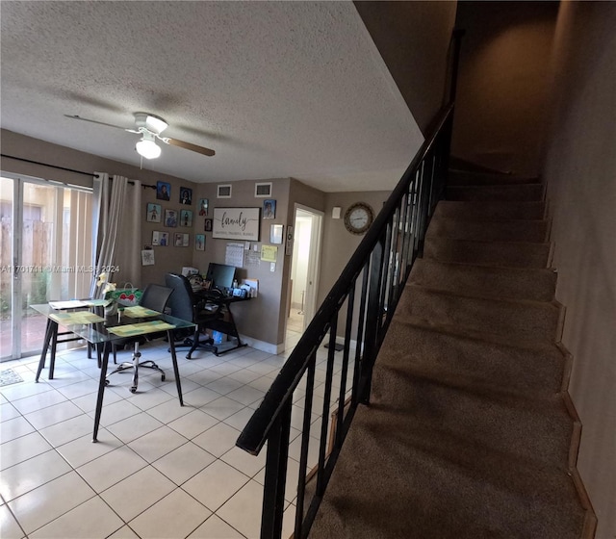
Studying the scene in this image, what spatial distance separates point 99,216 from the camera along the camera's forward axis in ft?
11.4

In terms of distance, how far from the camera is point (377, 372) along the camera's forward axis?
1.50 meters

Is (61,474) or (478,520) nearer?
(478,520)

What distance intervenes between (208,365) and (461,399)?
2.80 meters

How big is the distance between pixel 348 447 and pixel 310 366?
63 centimetres

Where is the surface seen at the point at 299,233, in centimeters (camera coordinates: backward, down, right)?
(-643, -76, -17)

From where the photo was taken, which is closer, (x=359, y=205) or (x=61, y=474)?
(x=61, y=474)

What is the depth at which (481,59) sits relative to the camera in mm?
3605

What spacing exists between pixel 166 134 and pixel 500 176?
10.2ft

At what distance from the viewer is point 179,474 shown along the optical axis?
183 centimetres

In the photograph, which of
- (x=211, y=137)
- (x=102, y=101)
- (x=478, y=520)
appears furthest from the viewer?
(x=211, y=137)

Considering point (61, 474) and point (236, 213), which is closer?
point (61, 474)

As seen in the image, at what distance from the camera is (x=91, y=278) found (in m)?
3.52

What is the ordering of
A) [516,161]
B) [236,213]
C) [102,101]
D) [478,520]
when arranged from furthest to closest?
[236,213], [516,161], [102,101], [478,520]

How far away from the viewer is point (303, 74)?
5.12 feet

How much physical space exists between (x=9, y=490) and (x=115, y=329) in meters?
1.00

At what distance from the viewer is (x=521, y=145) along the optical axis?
340 cm

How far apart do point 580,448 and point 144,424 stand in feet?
8.38

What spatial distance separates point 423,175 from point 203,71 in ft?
4.86

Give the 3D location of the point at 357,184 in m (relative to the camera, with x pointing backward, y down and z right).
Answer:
(-4.01, -1.12, 0.65)

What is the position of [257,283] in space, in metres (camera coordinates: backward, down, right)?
(-4.12, 0.19, -0.68)

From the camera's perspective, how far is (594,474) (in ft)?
3.36

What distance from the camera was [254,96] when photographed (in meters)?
1.82
